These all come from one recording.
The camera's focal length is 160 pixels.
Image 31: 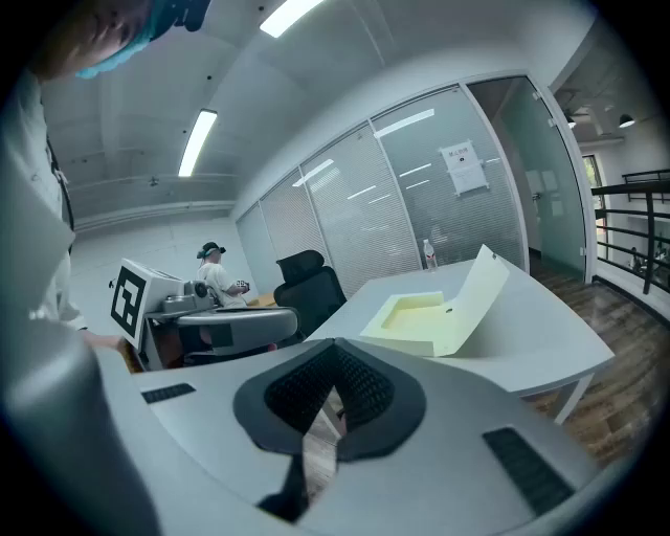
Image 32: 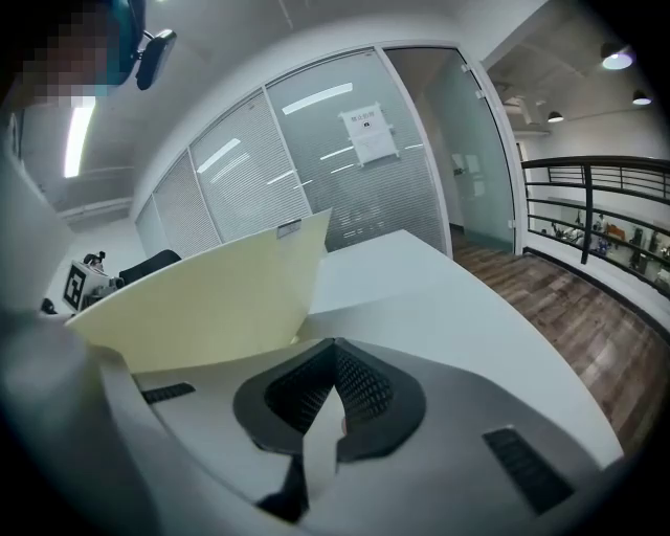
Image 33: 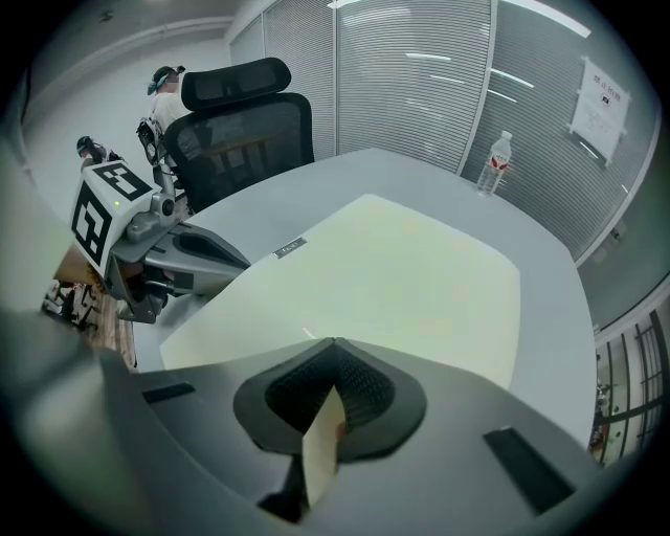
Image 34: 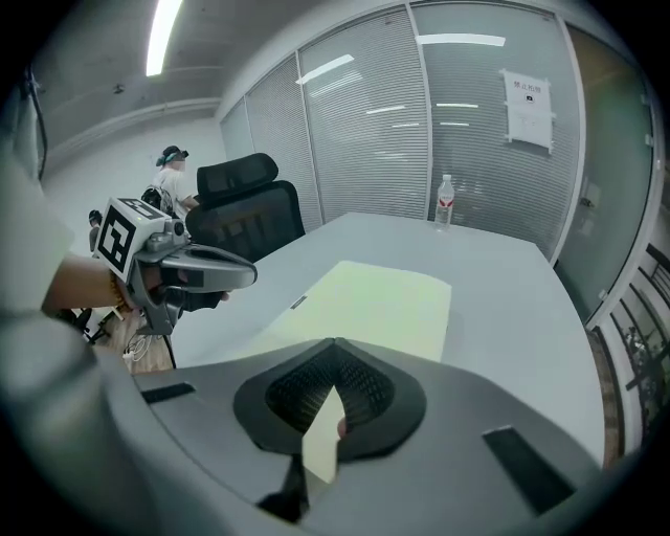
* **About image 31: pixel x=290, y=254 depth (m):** 2.21
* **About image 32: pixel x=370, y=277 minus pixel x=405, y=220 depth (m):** -0.70
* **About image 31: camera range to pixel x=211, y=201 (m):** 2.21
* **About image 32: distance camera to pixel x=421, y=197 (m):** 1.05
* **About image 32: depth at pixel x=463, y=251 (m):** 1.60
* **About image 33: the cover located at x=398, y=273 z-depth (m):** 0.15
